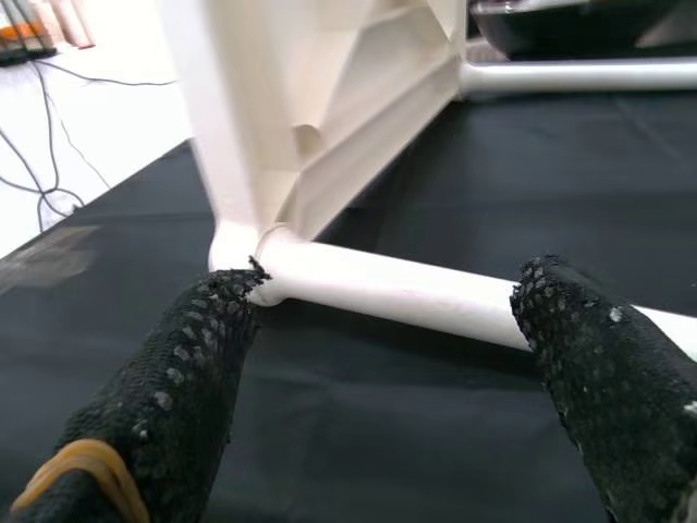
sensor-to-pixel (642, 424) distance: 6 cm
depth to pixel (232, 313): 8 cm
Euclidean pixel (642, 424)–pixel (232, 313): 7 cm
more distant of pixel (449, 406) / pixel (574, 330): Pixel (449, 406)
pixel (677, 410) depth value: 6 cm
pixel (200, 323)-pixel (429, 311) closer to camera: Pixel (200, 323)
